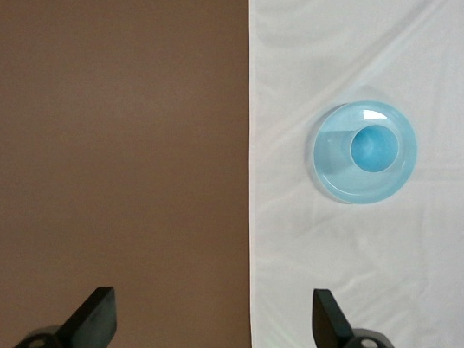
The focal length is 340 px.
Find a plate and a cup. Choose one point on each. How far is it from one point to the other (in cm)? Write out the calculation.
Plate: at (338, 177), depth: about 61.0 cm
Cup: at (375, 146), depth: about 59.5 cm
Gap in the image plane: about 8.2 cm
Depth gap = 61.0 - 59.5 = 1.5 cm
Straight-line distance = sqrt(gap in the image plane^2 + depth gap^2) = sqrt(8.2^2 + 1.5^2) = 8.3 cm
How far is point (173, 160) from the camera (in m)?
0.619
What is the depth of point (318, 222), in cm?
62.9
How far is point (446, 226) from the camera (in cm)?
62.2
